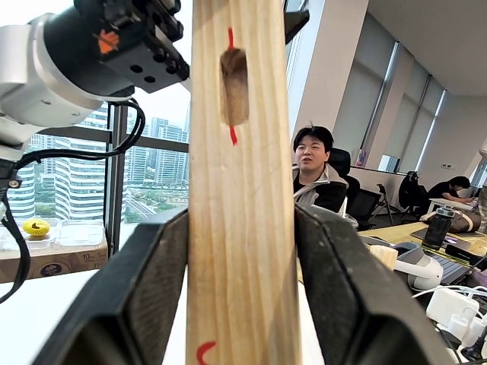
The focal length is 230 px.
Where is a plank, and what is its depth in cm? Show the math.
Pixel: (242, 283)
Edges: (189, 182), (291, 182)
Size in the image = 291 − 189 = 102 px
Physical size ≈ 3.9 cm
Depth = focal length × physical size / size in the image = 230 × 3.9 / 102 = 8.8 cm
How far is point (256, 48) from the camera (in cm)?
9.4
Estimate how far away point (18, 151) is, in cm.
18.3
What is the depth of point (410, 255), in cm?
63.6
